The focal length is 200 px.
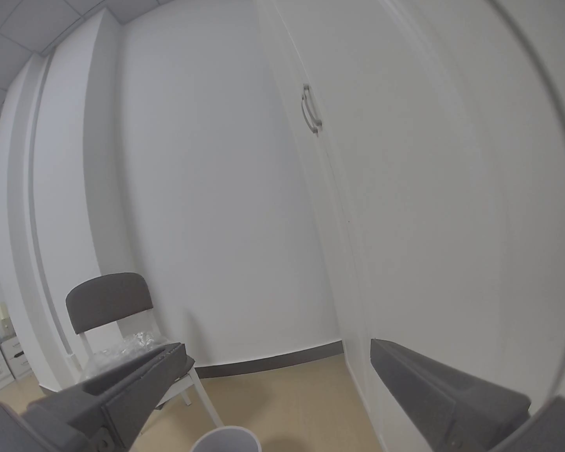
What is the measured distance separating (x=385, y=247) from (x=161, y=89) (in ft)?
4.856

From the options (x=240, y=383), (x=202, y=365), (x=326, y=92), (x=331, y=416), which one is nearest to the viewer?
(x=326, y=92)

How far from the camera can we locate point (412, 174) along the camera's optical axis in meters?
0.178

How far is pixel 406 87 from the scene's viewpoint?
5.63 inches

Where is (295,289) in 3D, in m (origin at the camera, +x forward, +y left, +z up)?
(1.035, -0.071, -0.336)

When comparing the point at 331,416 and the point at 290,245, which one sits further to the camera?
the point at 290,245

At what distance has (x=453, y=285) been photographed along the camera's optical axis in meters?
0.143

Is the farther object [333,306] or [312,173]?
[333,306]

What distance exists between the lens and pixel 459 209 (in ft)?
0.413

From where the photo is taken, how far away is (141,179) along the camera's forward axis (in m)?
1.028

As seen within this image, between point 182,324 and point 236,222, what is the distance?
69.5 centimetres

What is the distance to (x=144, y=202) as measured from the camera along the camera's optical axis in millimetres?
1030

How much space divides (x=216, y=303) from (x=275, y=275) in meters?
0.368

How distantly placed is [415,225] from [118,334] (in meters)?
1.236

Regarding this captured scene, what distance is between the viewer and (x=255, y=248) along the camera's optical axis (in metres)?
1.035

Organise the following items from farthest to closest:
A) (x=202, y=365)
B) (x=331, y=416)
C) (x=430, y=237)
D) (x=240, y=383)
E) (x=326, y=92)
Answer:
1. (x=202, y=365)
2. (x=240, y=383)
3. (x=331, y=416)
4. (x=326, y=92)
5. (x=430, y=237)

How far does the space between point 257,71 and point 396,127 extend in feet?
3.954

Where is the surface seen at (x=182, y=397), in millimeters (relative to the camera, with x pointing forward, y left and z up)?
(845, 579, -984)

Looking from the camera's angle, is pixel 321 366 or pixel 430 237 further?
pixel 321 366

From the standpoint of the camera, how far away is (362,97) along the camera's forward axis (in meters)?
0.221

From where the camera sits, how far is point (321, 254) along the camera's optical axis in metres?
1.034

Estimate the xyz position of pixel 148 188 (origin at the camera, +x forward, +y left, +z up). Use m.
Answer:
(1.029, 0.773, 0.233)

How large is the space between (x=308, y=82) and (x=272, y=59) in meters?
0.487
